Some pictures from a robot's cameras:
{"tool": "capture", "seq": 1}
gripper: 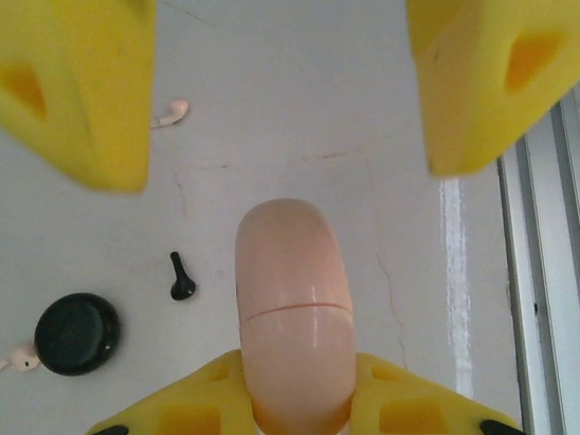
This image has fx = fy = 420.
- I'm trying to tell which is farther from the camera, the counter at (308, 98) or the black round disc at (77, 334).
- It would be the counter.
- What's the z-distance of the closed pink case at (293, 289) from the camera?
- Looks like 0.064 m.
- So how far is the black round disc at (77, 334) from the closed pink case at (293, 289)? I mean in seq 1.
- Looks like 0.232 m.
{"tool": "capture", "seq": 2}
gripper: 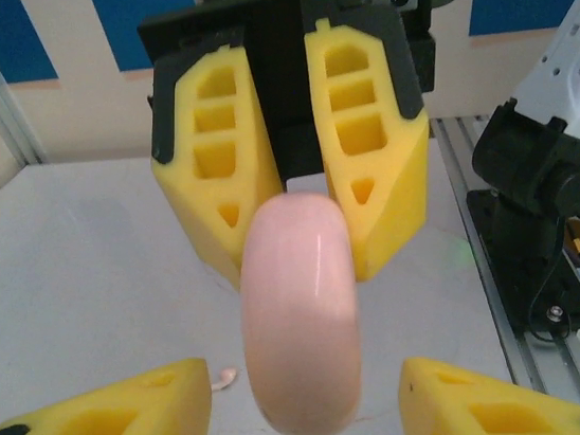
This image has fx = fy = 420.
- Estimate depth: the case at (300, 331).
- The case at (300, 331) sits about 0.064 m away.
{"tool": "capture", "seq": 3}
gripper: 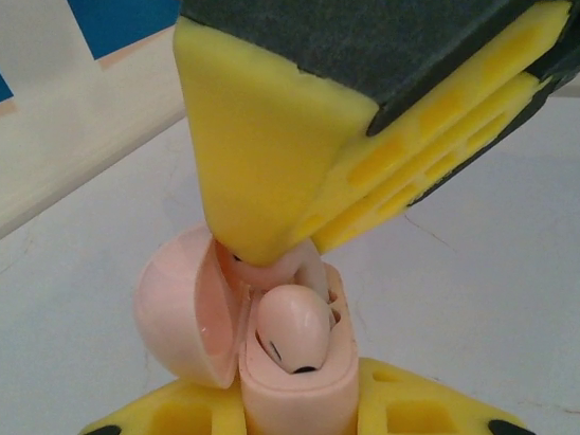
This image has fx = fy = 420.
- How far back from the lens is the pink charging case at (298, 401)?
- Roughly 0.060 m from the viewpoint.
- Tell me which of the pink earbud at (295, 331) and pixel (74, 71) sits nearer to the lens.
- It looks like the pink earbud at (295, 331) is nearer.
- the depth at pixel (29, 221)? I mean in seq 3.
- Roughly 0.523 m from the viewpoint.
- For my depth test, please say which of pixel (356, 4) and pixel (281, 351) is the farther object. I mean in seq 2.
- Pixel (356, 4), I'd say.
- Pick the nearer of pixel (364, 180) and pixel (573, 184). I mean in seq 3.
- Going with pixel (364, 180).
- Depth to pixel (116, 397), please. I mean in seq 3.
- Roughly 0.295 m from the viewpoint.
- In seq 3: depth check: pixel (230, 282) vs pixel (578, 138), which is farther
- The farther one is pixel (578, 138).
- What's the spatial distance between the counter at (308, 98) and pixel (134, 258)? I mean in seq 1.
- Looks like 0.168 m.
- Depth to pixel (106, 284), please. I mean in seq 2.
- Approximately 0.476 m.
